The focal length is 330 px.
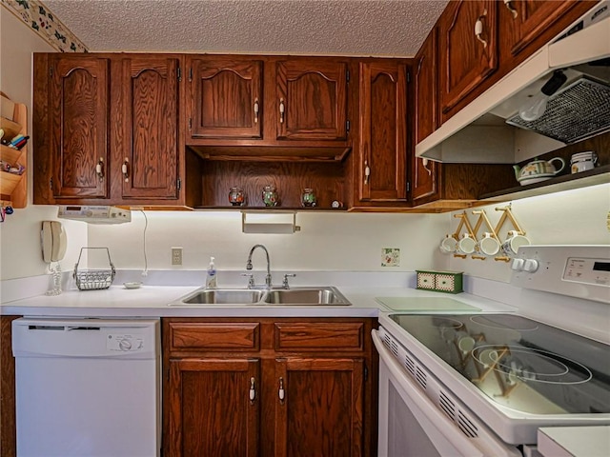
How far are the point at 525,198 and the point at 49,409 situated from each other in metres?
2.29

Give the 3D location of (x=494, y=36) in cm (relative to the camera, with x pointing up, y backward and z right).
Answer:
(63, -107, 62)

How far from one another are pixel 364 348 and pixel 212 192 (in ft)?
4.23

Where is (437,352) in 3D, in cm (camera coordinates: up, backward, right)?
(-36, -93, 38)

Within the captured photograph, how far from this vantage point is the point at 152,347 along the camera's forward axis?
143cm

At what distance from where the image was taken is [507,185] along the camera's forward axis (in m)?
1.50

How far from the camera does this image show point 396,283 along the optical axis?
2072 mm

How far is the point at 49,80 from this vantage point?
1.71m

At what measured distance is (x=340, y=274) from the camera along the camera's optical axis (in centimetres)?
207

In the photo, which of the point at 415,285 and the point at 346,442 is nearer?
the point at 346,442

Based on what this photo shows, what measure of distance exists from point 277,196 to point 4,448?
5.72 ft

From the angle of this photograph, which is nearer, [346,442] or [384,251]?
[346,442]

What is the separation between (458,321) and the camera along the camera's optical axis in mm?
1280

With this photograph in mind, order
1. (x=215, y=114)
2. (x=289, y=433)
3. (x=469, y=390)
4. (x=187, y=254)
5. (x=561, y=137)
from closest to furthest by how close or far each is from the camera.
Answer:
(x=469, y=390) < (x=561, y=137) < (x=289, y=433) < (x=215, y=114) < (x=187, y=254)

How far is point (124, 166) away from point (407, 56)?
1815 mm

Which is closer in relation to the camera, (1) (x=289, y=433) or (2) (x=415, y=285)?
(1) (x=289, y=433)

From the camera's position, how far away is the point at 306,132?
69.2 inches

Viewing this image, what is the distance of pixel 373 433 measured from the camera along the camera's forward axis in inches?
58.7

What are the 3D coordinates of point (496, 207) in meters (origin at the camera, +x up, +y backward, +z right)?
(0.11, -1.63, 0.95)

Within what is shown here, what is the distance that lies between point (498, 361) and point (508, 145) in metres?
1.00

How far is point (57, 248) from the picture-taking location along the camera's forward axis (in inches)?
69.6

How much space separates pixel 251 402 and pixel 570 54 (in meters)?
1.59

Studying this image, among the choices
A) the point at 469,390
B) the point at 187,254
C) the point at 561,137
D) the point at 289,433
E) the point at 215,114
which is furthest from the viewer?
the point at 187,254
